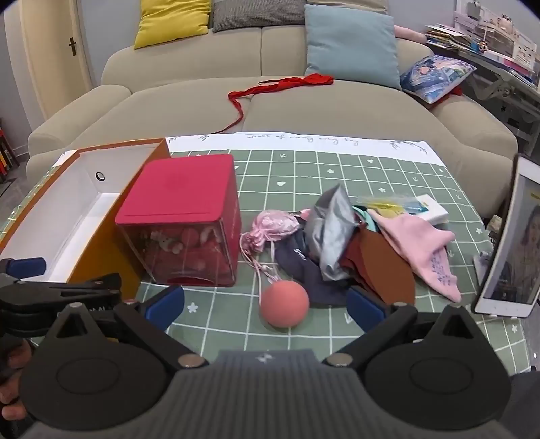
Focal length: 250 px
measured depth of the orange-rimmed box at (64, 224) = 35 cm
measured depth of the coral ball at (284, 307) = 24 cm
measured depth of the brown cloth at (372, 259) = 27 cm
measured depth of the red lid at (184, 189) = 25 cm
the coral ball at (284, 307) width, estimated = 5 cm
